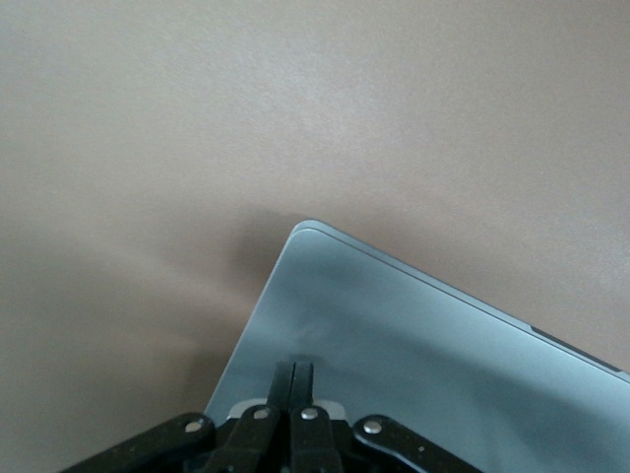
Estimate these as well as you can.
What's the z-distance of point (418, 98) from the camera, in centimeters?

Close to 17.5 cm.

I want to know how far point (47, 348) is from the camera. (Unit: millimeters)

197 mm or so.

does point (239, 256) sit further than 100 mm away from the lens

Yep

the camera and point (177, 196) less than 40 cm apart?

Yep

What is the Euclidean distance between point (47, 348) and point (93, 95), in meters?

Straight line: 0.130 m.

